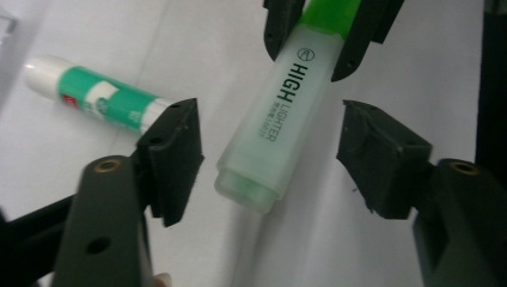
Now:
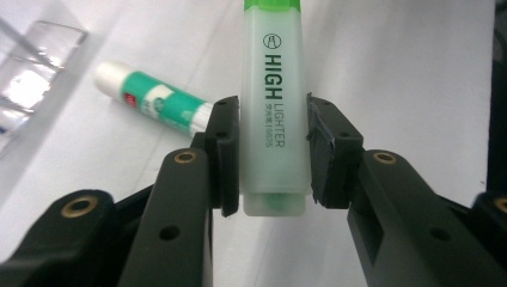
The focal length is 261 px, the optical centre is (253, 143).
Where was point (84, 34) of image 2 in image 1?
[12, 21]
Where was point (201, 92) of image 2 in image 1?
[156, 84]
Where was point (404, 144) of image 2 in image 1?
hidden
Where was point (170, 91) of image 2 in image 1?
[114, 89]
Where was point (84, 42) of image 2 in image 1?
[14, 31]
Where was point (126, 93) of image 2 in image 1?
[63, 95]
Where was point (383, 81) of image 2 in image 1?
hidden
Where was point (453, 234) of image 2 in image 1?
on the gripper
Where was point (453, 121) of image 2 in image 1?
[440, 97]
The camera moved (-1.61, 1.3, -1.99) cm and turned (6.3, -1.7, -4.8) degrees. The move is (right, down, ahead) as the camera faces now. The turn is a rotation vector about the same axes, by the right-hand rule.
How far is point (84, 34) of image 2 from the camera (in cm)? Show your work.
In image 1: (12, 21)
Lens distortion: small
Without the rotation = (12, 21) rotated by (-6.3, 1.7, 4.8) degrees = (46, 39)
Disparity in x = 46 - 84 = -38 px
Pixels from centre = 46 - 253 = -207 px
Depth = (focal length * move right - pixels from centre * move ahead) / disparity = (261 * (-1.61) - (-207) * (-1.99)) / (-38) = (-420.21 - 411.93) / (-38) = -832.14 / (-38) = 21.9 cm
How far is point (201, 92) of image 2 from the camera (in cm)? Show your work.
In image 1: (156, 84)
Lens distortion: small
Without the rotation = (156, 84) rotated by (-6.3, 1.7, 4.8) degrees = (170, 107)
Disparity in x = 170 - 201 = -31 px
Pixels from centre = 170 - 253 = -83 px
Depth = (focal length * move right - pixels from centre * move ahead) / disparity = (261 * (-1.61) - (-83) * (-1.99)) / (-31) = (-420.21 - 165.17) / (-31) = -585.38 / (-31) = 18.9 cm
